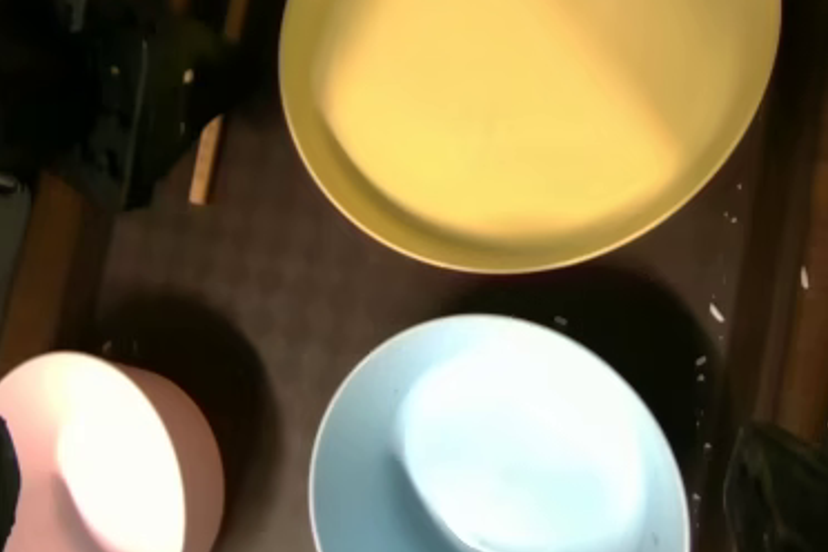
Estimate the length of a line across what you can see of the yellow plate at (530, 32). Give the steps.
True span ≈ 18.4 cm
Edges: (281, 45), (775, 45)
Apparent span = 775 - 281 = 494 px
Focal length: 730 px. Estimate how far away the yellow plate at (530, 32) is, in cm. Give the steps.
Depth = focal length * true span / apparent span = 730 * 18.4 / 494 = 27.2 cm
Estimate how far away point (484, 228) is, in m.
0.28
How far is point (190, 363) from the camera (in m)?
0.33
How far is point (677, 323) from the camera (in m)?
0.25
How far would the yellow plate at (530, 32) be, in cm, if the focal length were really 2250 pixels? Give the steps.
Depth = focal length * true span / apparent span = 2250 * 18.4 / 494 = 83.8 cm
